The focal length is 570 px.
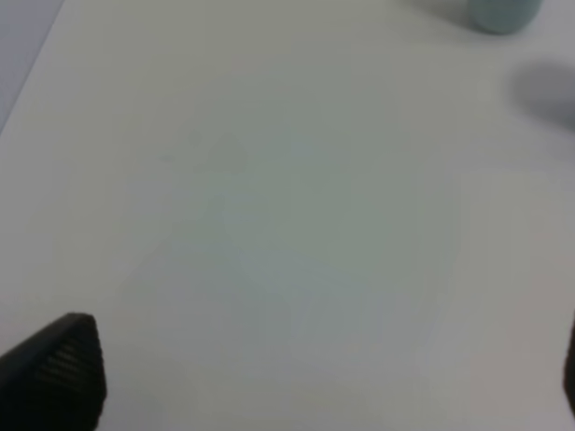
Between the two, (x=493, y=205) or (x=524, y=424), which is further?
(x=493, y=205)

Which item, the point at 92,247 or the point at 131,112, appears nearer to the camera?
the point at 92,247

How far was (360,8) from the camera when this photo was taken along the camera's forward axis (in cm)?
55.7

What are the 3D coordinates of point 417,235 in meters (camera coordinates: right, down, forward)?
(0.088, 0.014, 0.383)

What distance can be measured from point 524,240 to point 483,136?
0.099 meters

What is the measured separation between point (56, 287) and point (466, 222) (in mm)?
275

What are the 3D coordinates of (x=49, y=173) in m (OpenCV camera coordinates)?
(-0.183, -0.033, 0.440)

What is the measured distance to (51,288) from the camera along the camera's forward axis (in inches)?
14.67

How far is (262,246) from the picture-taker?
0.384 m

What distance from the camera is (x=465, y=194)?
0.403 metres

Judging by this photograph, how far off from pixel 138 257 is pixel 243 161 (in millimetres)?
109

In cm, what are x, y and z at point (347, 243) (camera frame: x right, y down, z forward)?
(4.1, 1.9, 38.2)

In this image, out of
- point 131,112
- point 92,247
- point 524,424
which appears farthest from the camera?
point 131,112

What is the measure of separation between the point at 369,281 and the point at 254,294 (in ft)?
0.242

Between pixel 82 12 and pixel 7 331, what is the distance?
14.15 inches

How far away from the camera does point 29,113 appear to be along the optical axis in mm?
486

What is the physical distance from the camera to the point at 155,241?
0.393m

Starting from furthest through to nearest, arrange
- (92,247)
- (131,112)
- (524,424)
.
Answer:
(131,112) → (92,247) → (524,424)

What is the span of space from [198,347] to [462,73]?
0.320 meters

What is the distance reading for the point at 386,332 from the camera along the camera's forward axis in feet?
1.115

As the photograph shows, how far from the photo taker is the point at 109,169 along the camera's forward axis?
0.439 meters

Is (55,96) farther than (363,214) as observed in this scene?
Yes

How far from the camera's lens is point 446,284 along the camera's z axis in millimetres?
358
